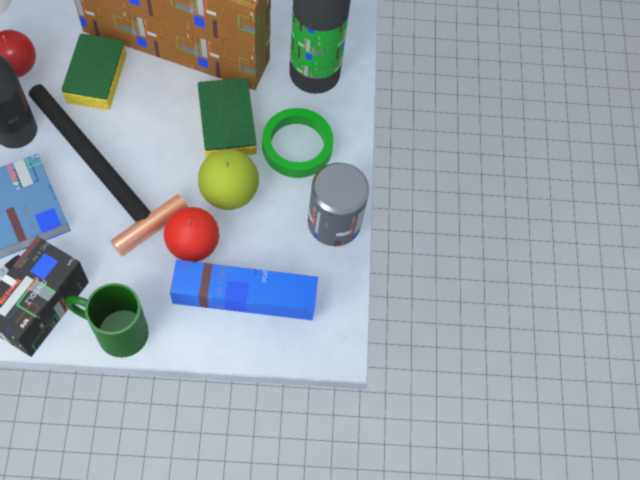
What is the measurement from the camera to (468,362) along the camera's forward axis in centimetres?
209.7

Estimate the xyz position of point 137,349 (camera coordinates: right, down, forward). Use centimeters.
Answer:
(-23.2, 13.9, 118.9)

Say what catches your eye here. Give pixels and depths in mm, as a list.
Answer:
- box [37, 294]: 1147 mm
- mug [113, 316]: 1212 mm

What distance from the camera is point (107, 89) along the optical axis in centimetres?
131.6

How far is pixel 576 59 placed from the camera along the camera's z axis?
8.049 feet

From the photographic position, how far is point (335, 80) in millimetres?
1367

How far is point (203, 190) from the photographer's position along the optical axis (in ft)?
4.082

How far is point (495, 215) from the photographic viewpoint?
225.2cm

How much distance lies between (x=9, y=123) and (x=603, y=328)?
4.726ft

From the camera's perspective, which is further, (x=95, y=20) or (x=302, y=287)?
(x=95, y=20)

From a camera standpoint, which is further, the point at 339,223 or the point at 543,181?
the point at 543,181

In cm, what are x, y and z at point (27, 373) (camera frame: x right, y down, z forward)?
(-63.3, 28.9, 202.7)

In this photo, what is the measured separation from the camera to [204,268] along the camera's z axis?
120.8 cm

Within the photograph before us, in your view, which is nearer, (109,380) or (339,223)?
(339,223)

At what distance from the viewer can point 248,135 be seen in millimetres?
1304

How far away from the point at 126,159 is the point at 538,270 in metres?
1.199

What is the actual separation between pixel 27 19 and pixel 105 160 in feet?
0.935

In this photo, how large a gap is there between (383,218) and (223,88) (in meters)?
0.957
